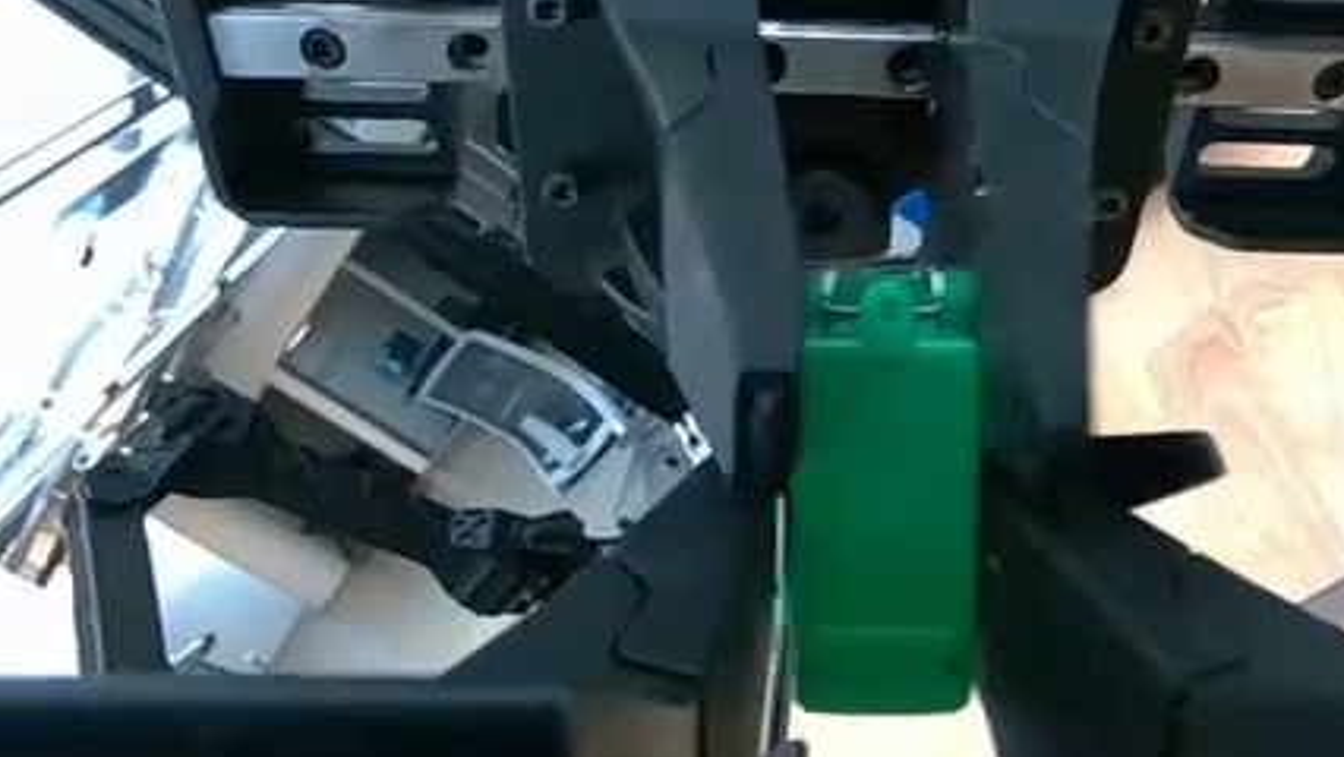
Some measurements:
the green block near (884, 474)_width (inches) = 0.6
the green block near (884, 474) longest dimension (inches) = 1.5
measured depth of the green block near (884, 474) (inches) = 3.5
